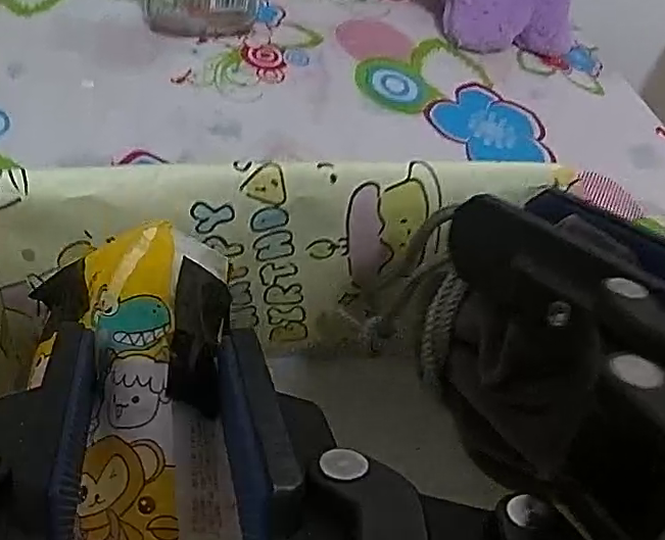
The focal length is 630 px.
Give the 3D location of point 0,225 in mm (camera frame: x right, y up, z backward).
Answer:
(-85, 10, -145)

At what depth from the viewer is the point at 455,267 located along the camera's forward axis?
0.136m

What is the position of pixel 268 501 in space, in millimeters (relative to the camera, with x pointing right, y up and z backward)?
(-7, -30, -78)

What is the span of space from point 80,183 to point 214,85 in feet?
0.707

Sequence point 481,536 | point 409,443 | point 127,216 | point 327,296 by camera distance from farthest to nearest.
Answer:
point 409,443, point 327,296, point 127,216, point 481,536

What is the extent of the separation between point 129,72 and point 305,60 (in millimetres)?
111

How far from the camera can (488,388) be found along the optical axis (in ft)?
0.439

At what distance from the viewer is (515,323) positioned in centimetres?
11.9

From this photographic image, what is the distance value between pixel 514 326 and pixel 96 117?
260mm

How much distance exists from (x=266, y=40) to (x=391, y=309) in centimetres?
24.2

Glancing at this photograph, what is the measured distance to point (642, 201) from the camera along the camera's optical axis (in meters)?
0.366

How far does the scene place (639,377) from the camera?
7.2 cm

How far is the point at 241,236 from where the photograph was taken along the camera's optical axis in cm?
17.0

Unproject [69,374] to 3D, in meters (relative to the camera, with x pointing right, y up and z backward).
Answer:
(-0.042, -0.018, -0.096)

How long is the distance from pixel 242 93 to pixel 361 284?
0.615ft

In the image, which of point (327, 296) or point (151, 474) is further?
point (327, 296)

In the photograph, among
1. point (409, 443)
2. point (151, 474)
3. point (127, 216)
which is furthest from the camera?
point (409, 443)

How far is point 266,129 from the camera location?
0.327 metres

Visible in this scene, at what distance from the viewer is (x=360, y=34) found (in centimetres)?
41.2

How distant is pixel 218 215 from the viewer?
0.163 meters

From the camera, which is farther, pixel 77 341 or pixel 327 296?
pixel 327 296

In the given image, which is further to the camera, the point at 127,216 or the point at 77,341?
the point at 127,216

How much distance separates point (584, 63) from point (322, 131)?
0.869ft
